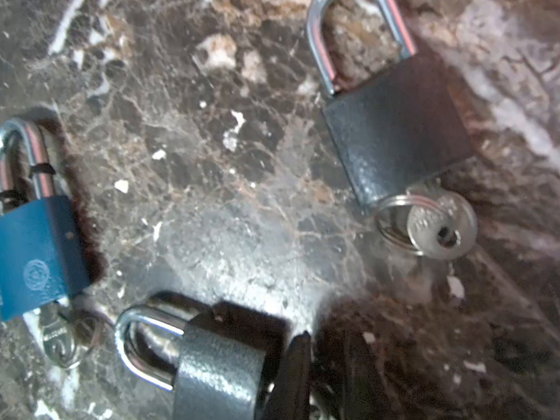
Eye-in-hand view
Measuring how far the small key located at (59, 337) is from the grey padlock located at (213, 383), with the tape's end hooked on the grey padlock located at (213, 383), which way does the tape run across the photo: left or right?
Left.
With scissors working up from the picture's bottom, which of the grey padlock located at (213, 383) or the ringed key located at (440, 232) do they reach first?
The grey padlock.
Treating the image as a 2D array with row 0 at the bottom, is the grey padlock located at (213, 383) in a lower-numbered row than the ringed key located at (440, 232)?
Yes.
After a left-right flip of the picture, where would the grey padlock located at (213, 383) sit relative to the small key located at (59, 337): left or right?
Left.
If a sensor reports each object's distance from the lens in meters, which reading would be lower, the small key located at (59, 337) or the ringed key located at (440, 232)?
The ringed key.
